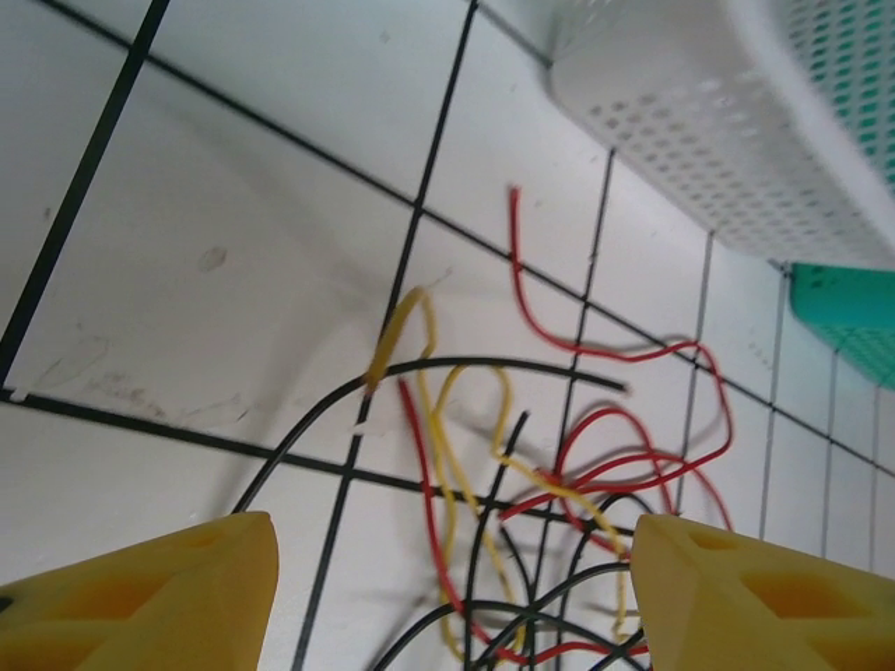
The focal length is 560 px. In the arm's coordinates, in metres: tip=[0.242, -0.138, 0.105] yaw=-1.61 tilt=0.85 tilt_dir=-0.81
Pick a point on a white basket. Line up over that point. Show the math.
White basket: pixel (709, 91)
Going straight down, the gripper lands at: (261, 478)
Error right in the image ~ 0.132 m
Error up in the image ~ 0.134 m
Image right, in the arm's axes = (cos(yaw), sin(yaw)) = (cos(-1.61), sin(-1.61)) = (-0.039, -0.999)
Image up, in the arm's axes = (-sin(yaw), cos(yaw)) = (0.999, -0.039)
Move = error right * image right + error up * image up = 0.132 * (-0.039, -0.999) + 0.134 * (0.999, -0.039) = (0.129, -0.137) m
Target = tip + move = (0.242, -0.138) + (0.129, -0.137) = (0.371, -0.275) m
Length of the move = sqrt(0.129**2 + (-0.137)**2) = 0.188 m
Lined up already (within 0.02 m)? 0.188 >= 0.02, so no
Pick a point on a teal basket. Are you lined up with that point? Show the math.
Teal basket: pixel (846, 304)
Going straight down, the gripper lands at: (261, 478)
Error right in the image ~ 0.370 m
Error up in the image ~ 0.084 m
Image right, in the arm's axes = (cos(yaw), sin(yaw)) = (cos(-1.61), sin(-1.61)) = (-0.039, -0.999)
Image up, in the arm's axes = (-sin(yaw), cos(yaw)) = (0.999, -0.039)
Move = error right * image right + error up * image up = 0.370 * (-0.039, -0.999) + 0.084 * (0.999, -0.039) = (0.069, -0.373) m
Target = tip + move = (0.242, -0.138) + (0.069, -0.373) = (0.311, -0.511) m
Length of the move = sqrt(0.069**2 + (-0.373)**2) = 0.379 m
Lined up (within 0.02 m)? 0.379 >= 0.02, so no
